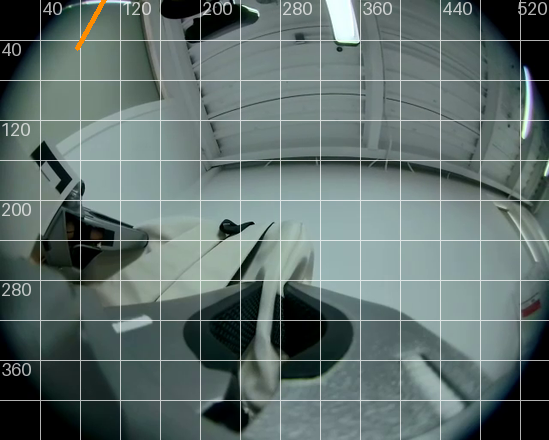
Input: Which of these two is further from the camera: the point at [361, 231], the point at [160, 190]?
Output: It's the point at [160, 190].
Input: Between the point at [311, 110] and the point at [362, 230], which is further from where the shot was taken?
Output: That's the point at [311, 110].
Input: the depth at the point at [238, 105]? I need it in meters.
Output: I'd estimate 1.14 m.
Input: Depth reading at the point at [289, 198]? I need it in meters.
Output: Roughly 0.94 m.
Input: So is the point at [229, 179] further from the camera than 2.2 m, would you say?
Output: No
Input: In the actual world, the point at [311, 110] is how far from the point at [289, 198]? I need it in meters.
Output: roughly 0.96 m
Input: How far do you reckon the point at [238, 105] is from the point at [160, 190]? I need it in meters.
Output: I'd say 1.20 m.
